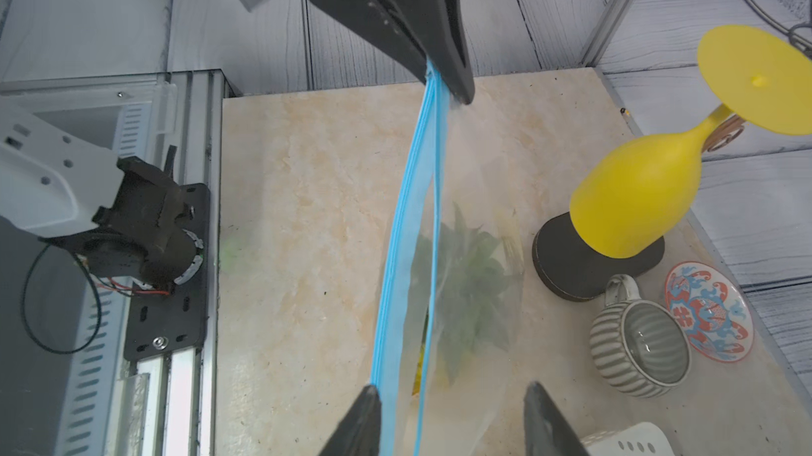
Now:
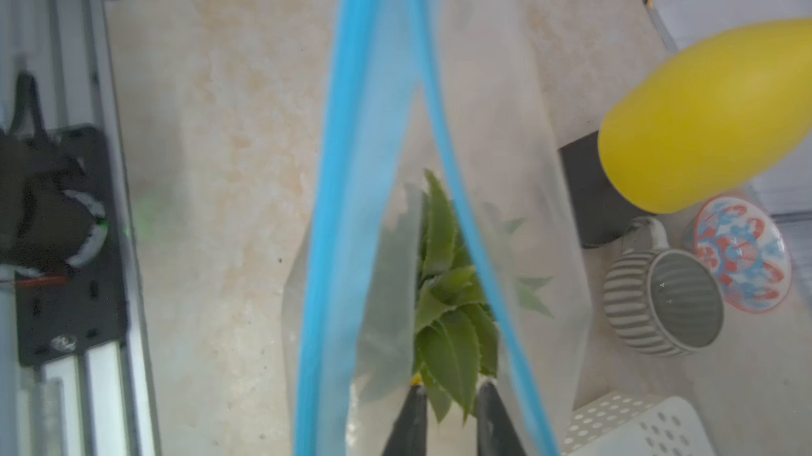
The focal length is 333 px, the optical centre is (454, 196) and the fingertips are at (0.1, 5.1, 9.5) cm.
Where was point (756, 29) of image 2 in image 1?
[650, 134]
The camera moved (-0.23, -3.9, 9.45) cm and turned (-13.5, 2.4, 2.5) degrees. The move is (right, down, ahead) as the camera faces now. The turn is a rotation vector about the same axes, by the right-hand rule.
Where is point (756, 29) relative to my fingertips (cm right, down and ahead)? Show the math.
In image 1: (650, 134)
Lens distortion: small
Without the rotation = (650, 134) rotated by (13.5, -2.4, -2.5) degrees = (641, 41)
Disparity in x = 641 − 756 = -115 px
Pixels from centre = 641 − 454 = 187 px
Depth = (focal length × move right − pixels from centre × move ahead) / disparity = (333 × (-0.23) − 187 × 9.45) / (-115) = (-76.59 − 1767.15) / (-115) = -1843.74 / (-115) = 16.0 cm
Right of the camera ≈ 14.5 cm
Down from the camera ≈ -7.6 cm
Offset = (right, down, depth) − fingertips = (14.5, -7.6, 16.0) − (0.1, 5.1, 9.5) = (14.4, -12.7, 6.5) cm
Would the fingertips close on that exact spot? no
